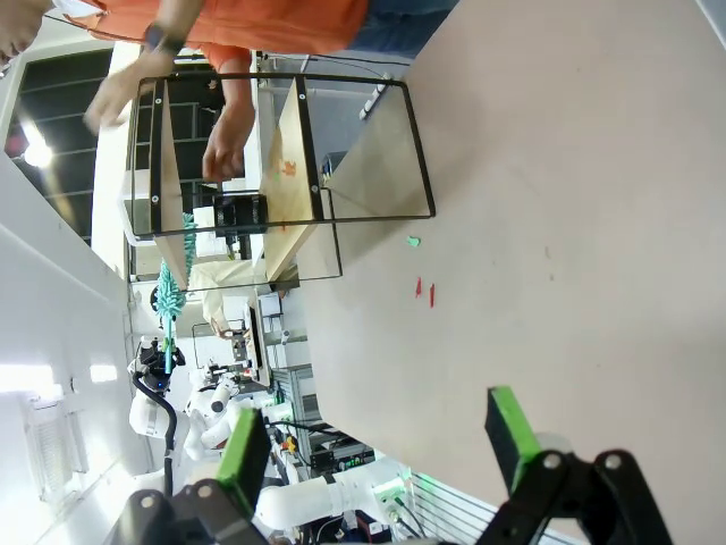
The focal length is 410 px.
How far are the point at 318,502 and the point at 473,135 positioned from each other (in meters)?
0.901

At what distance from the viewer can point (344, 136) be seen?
247.7cm

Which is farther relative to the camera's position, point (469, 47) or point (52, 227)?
point (52, 227)

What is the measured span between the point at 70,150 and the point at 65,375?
142.71 inches

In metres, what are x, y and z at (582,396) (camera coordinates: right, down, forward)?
(0.192, 0.102, 0.311)

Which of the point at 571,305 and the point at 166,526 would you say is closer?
the point at 166,526

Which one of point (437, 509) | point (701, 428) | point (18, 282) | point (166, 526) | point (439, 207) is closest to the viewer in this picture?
point (166, 526)

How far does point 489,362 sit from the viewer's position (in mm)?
434

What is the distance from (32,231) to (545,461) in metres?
3.531

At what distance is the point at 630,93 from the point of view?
0.234m

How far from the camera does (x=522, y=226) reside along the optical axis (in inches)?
14.48

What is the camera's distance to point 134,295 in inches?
202.44

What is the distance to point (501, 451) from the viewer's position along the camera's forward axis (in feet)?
0.371

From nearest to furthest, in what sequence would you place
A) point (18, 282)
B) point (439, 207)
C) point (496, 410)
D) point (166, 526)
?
point (166, 526) < point (496, 410) < point (439, 207) < point (18, 282)

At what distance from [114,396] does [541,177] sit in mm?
4985

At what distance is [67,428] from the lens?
262.1cm

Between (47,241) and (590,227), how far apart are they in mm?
3724

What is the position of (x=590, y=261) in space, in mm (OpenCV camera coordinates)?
(185, -15, 297)

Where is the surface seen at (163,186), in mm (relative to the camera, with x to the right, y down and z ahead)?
(-228, -107, 420)

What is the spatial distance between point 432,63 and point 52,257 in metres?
3.639

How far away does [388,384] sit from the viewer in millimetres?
704

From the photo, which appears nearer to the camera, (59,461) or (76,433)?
(59,461)

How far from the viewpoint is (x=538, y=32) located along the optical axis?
30.0 cm
